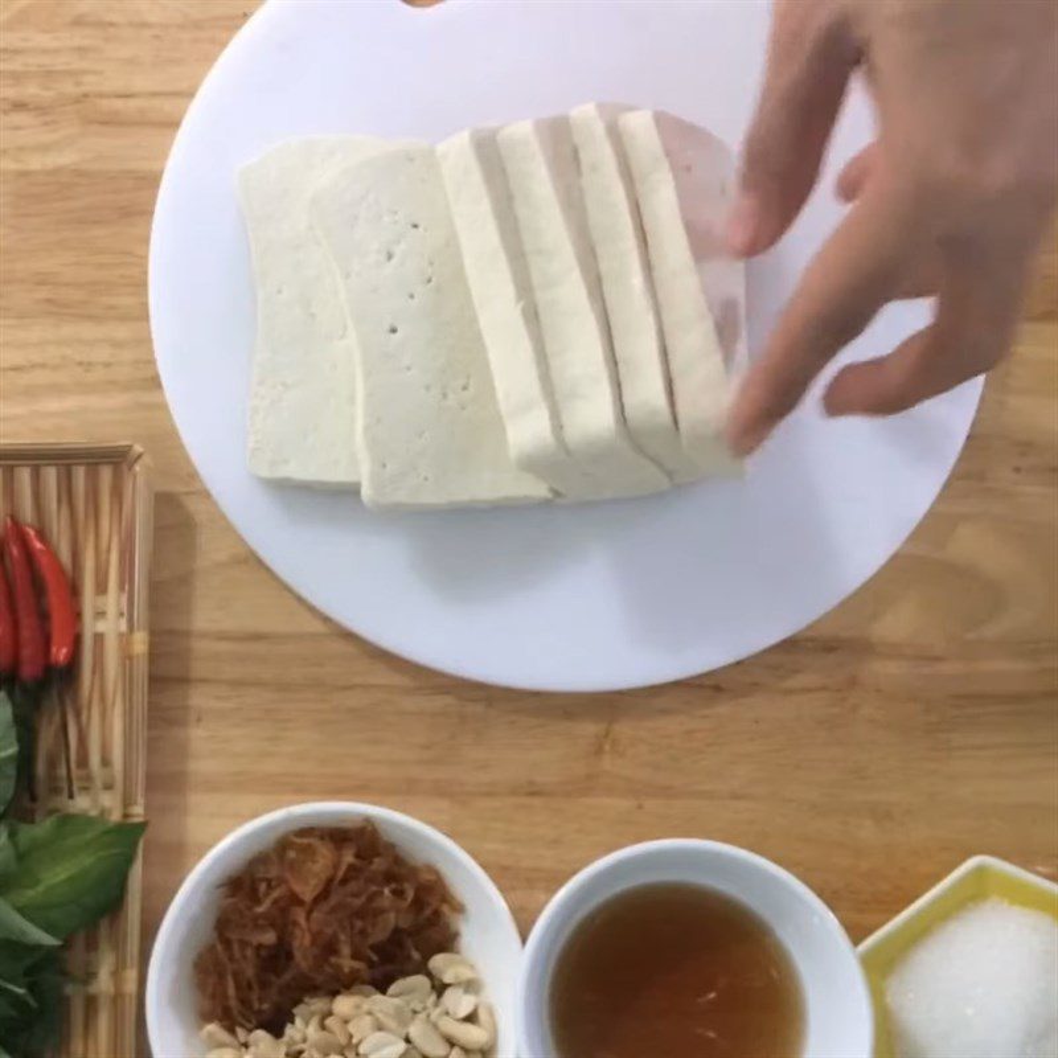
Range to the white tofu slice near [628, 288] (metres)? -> Maybe 0.565 metres.
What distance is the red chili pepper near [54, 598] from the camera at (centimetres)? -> That's 58.6 centimetres.
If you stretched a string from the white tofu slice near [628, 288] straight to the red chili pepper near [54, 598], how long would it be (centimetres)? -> I'd say 18.6 centimetres.
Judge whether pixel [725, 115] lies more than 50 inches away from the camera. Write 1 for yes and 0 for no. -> 0
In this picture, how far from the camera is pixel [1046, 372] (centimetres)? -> The camera is 61.2 centimetres from pixel [1046, 372].
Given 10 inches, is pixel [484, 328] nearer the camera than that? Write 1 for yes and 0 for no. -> 0
